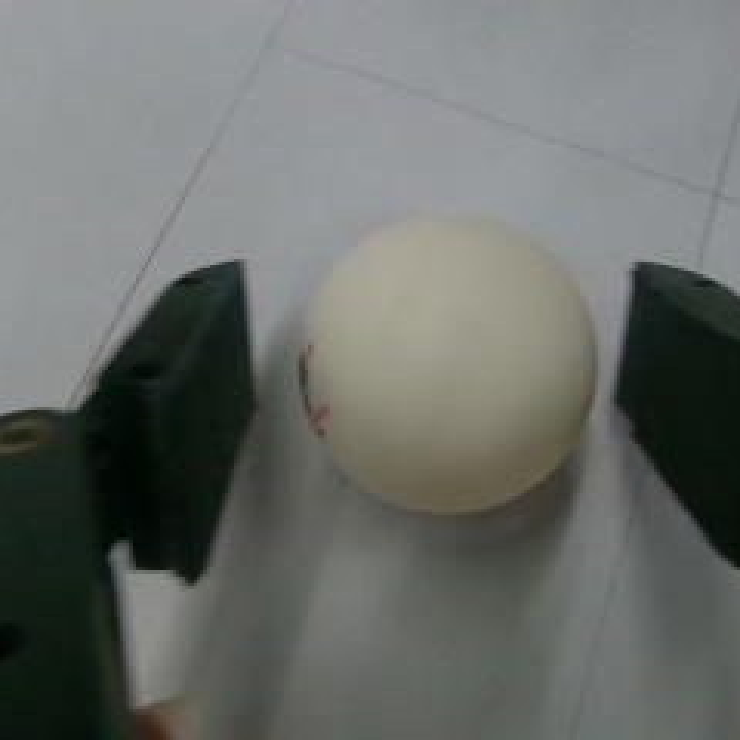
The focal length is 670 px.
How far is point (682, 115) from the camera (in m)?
0.132
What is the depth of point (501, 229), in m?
0.084
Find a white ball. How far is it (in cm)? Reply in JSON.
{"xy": [445, 362], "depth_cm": 7.6}
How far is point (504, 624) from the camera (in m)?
0.101
